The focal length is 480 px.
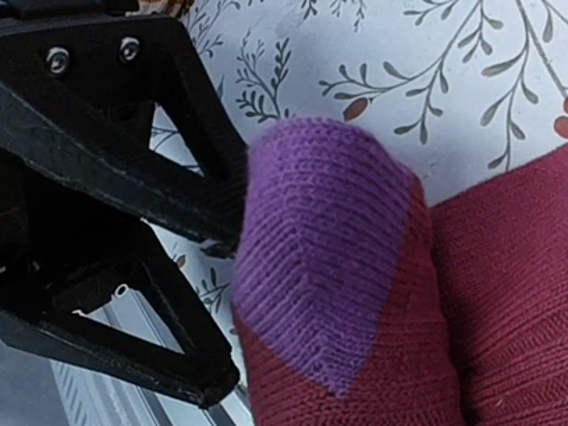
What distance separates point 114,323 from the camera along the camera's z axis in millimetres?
242

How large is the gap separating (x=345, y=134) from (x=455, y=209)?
3.9 centimetres

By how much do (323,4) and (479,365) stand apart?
0.513 ft

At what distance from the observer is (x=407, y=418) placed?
7.9 centimetres

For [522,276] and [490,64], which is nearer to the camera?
[522,276]

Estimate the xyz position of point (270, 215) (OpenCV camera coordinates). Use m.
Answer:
(-0.002, 0.000, 0.085)

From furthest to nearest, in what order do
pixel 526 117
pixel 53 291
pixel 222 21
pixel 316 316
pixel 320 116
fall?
1. pixel 222 21
2. pixel 320 116
3. pixel 53 291
4. pixel 526 117
5. pixel 316 316

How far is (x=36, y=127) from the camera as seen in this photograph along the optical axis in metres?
0.086

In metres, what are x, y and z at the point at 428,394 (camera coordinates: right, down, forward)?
(0.027, 0.034, 0.081)

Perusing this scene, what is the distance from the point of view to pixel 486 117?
0.118 m

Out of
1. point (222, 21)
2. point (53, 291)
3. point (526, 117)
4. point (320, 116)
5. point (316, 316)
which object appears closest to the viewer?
point (316, 316)

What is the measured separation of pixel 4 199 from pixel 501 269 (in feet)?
0.417

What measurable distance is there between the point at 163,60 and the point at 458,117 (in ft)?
0.268

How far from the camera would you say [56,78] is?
0.099 meters

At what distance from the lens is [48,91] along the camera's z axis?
8.8 centimetres

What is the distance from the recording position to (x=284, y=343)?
0.278 feet

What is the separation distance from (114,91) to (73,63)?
15mm

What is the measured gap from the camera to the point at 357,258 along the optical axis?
0.086 metres

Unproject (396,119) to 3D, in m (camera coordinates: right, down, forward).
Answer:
(0.034, -0.029, 0.141)

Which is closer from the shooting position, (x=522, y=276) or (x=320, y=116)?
(x=522, y=276)

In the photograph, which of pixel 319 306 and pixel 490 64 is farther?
pixel 490 64

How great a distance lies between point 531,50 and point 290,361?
4.00 inches

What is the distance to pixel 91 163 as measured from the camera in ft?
0.284
